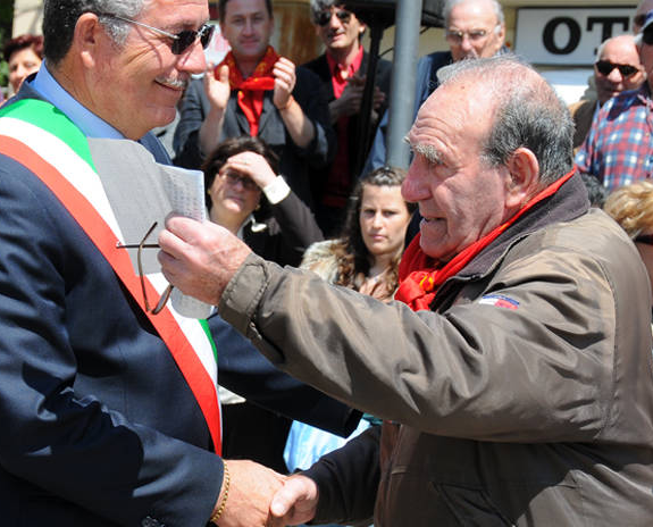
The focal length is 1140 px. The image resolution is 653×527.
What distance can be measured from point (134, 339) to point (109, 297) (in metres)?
0.12

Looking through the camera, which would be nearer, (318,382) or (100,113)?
(318,382)

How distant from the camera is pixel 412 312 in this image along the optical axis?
2.26 m

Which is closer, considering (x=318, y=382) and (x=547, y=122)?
(x=318, y=382)

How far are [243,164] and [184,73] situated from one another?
274cm

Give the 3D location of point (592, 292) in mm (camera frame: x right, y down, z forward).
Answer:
(543, 59, 2356)

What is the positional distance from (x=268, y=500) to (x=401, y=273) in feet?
2.15

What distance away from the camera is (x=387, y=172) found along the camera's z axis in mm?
5281

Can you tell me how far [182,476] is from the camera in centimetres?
256

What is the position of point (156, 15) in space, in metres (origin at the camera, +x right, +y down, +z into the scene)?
(-0.40, -0.58, 2.64)

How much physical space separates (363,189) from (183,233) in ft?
10.2

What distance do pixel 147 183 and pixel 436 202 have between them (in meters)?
0.67

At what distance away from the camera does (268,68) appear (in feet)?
20.3

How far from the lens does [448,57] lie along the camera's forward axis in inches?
249

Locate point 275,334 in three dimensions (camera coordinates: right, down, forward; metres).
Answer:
(-0.10, 0.13, 2.18)

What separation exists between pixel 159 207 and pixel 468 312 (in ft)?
2.28

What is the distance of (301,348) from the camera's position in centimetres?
216

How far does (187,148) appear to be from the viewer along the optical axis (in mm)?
6146

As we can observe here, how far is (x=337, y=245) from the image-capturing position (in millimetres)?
5291

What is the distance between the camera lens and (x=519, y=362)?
2.22 m

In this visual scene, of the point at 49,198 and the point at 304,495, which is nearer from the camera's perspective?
the point at 49,198
